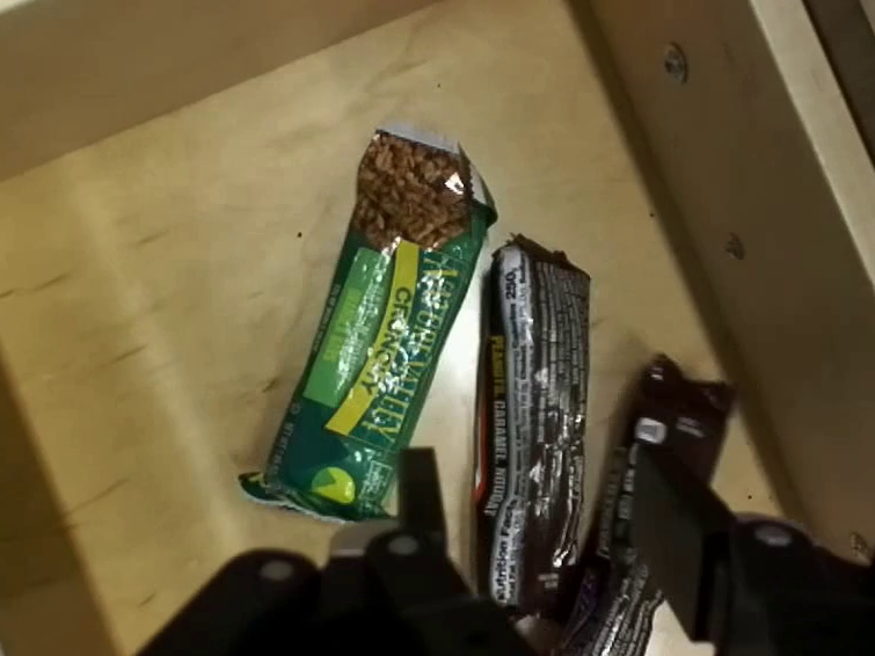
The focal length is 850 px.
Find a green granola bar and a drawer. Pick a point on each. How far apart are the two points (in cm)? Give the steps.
Green granola bar: at (378, 348), depth ≈ 27.2 cm
Drawer: at (100, 384), depth ≈ 29.8 cm
Difference in the image plane ≈ 9.9 cm
Depth difference = 29.8 - 27.2 = 2.6 cm
Distance = √(difference in the image plane² + depth difference²) = √(9.9² + 2.6²) = 10.2 cm
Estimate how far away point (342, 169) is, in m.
0.30
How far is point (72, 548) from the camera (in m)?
0.30
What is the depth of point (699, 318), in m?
0.30
